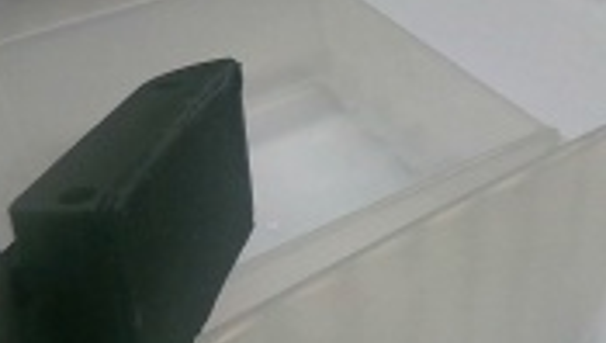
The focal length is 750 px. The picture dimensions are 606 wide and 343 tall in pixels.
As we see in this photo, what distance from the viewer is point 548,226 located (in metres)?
0.16

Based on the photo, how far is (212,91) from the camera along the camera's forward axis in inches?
3.95

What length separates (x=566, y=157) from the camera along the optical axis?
14.9 cm

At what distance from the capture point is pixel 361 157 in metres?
0.31

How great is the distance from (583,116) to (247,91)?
0.483 feet

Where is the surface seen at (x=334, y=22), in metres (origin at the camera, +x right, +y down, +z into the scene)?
(0.014, -0.064, 0.324)

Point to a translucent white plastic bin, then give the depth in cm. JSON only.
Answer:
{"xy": [282, 181], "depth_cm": 30.4}

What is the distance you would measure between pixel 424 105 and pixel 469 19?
13.0 centimetres

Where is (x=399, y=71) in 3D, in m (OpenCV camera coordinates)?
(0.038, -0.039, 0.288)

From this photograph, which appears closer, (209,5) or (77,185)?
(77,185)

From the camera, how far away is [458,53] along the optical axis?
361mm

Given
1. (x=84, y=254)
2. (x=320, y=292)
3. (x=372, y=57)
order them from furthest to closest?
(x=372, y=57) → (x=320, y=292) → (x=84, y=254)

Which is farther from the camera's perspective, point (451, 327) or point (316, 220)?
point (316, 220)

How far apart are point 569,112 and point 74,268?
272 mm

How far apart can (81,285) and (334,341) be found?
75 millimetres

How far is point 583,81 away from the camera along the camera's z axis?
0.33m

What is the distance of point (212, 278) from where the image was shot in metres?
0.10

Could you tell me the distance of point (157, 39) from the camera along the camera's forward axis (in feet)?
1.01
